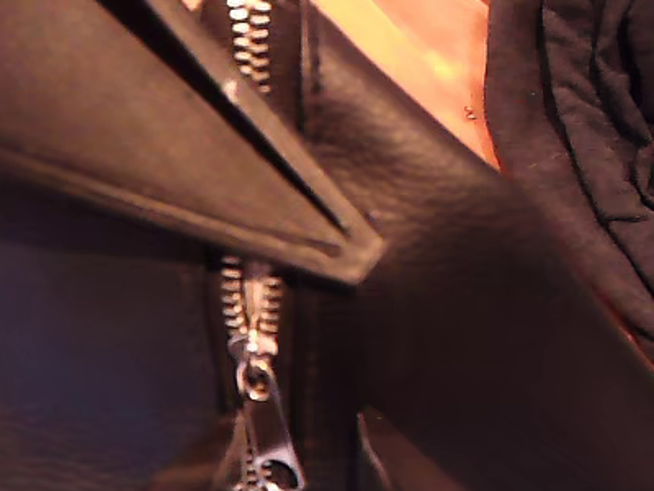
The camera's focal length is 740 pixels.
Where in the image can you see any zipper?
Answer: x=254, y=324
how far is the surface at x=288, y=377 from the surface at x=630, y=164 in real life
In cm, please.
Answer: About 25 cm.
